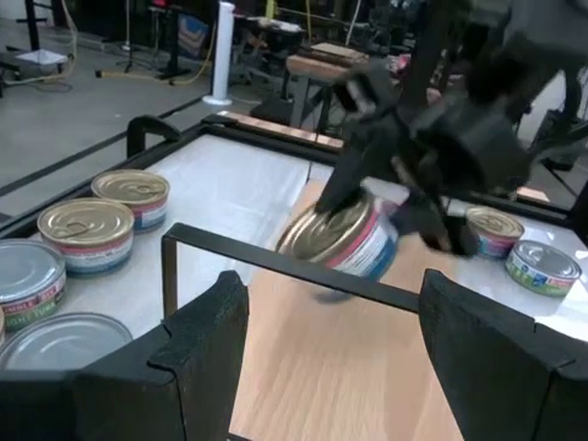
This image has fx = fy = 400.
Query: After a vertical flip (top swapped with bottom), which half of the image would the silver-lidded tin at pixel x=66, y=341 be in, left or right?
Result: left
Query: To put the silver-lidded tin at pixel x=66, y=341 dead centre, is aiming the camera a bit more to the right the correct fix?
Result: no
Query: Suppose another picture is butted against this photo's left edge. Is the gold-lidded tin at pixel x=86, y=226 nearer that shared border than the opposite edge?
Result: yes
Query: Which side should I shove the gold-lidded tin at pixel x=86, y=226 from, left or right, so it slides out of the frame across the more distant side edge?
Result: left
